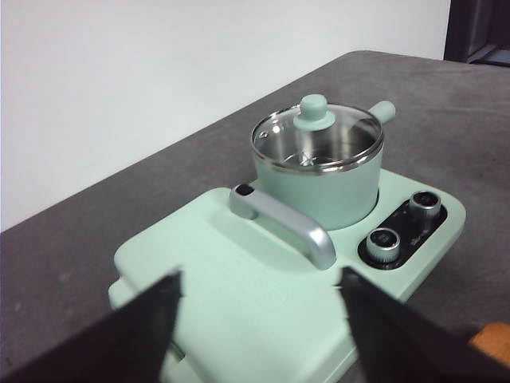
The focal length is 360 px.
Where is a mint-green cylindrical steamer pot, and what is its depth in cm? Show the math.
Location: (317, 149)
Edges: (251, 142), (379, 170)
Size in the image = √((379 - 251)² + (170 - 142)²) = 131 px
True size ≈ 15.4 cm
Distance from the camera = focal length × true size / size in the image = 360 × 15.4 / 131 = 42.3 cm
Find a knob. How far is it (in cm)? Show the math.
Location: (383, 239)
Edges: (382, 227), (382, 262)
Size in the image = 262 - 227 = 35 px
True size ≈ 3.7 cm
Distance from the camera = focal length × true size / size in the image = 360 × 3.7 / 35 = 38.1 cm
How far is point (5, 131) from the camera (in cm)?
57.0
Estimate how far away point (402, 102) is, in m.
0.78
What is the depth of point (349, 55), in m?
1.06
